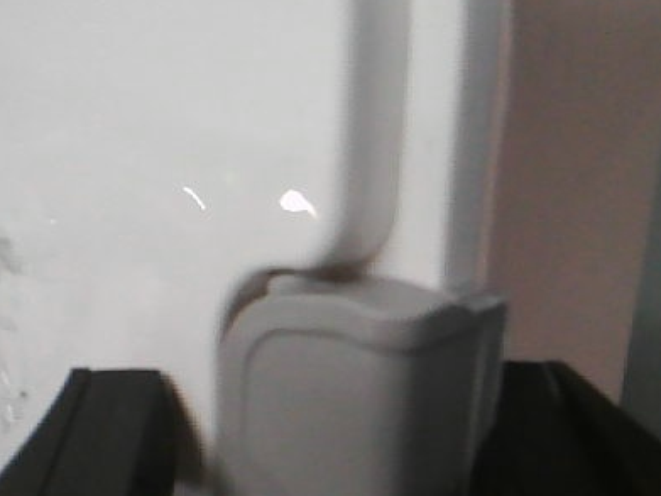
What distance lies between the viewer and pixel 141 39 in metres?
0.10

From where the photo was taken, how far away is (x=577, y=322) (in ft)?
0.43

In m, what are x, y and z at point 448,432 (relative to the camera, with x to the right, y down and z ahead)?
(0.013, 0.020, 0.092)

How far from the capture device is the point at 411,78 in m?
0.09

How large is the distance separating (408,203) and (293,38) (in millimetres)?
22

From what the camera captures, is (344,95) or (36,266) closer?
(344,95)

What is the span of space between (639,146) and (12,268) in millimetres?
100

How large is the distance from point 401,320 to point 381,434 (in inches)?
0.53

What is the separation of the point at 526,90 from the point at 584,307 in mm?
49

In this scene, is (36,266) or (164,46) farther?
(36,266)

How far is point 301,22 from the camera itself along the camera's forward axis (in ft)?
0.28

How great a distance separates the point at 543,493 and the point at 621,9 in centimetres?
6.3

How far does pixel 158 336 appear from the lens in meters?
0.11

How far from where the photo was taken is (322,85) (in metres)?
0.09

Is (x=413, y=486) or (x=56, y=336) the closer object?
(x=413, y=486)

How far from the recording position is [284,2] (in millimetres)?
87

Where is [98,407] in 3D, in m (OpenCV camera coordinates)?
(-0.026, 0.018, 0.096)

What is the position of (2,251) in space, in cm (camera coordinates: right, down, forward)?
(-5.3, 0.1, 13.4)

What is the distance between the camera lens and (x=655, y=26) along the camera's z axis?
0.394 ft

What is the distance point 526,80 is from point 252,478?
2.17 inches

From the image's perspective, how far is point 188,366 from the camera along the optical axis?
0.352ft
